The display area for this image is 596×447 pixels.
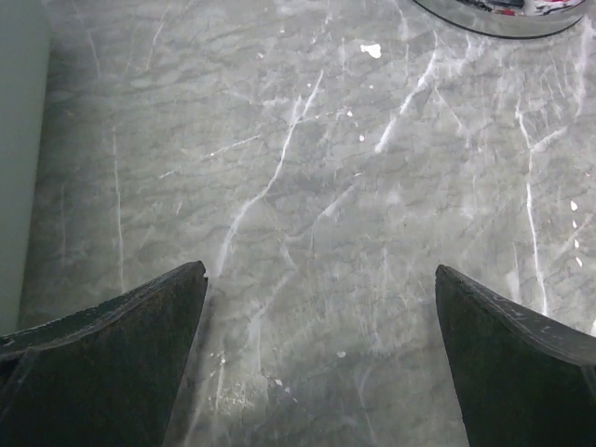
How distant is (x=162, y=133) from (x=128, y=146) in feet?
0.055

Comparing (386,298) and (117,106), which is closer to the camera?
(386,298)

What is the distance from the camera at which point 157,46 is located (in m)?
0.223

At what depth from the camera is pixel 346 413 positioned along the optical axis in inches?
5.90

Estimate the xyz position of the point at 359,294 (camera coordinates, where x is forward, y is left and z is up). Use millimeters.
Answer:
(169, -27, -30)

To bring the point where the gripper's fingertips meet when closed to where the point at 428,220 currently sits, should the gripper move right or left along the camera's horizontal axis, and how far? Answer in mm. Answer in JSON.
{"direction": "right", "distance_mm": 54}

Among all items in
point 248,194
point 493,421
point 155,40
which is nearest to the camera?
point 493,421

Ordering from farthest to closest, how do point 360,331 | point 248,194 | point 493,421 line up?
point 248,194 > point 360,331 > point 493,421

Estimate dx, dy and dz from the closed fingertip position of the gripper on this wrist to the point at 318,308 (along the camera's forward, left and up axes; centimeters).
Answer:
(1.7, -0.1, -1.7)

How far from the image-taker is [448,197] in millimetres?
188

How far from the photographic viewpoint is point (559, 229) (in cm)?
18.2

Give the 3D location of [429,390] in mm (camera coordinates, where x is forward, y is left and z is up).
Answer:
(153, -52, -66)

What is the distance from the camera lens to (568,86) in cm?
21.9

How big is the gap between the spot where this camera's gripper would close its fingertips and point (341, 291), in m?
0.025

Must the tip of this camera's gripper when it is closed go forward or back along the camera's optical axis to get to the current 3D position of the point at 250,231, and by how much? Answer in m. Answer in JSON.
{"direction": "forward", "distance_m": 0.031}

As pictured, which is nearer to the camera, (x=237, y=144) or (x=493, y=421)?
(x=493, y=421)

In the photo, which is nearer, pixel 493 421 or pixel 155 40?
pixel 493 421

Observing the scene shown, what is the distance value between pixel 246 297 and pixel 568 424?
12.5cm

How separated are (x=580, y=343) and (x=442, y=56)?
0.196m

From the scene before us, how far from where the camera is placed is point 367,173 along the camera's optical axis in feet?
0.633

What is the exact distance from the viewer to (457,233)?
18.1 centimetres

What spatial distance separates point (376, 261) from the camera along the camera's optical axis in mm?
175

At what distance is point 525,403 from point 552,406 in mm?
10

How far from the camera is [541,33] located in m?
0.232

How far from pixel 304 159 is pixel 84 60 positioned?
0.128 m

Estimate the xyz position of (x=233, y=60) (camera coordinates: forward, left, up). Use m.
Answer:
(0.220, 0.034, 0.088)

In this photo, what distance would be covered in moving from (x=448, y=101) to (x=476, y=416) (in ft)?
0.541
